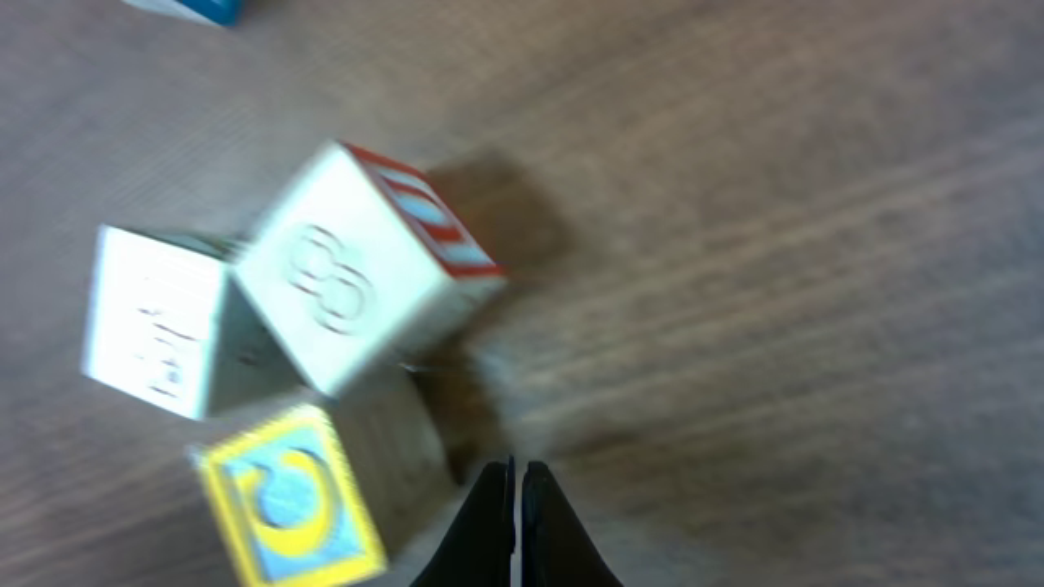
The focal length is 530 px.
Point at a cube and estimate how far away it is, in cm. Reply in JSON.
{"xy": [367, 274], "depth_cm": 8.2}
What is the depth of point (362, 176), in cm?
8.2
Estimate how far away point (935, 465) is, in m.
0.086
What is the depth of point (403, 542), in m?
0.089
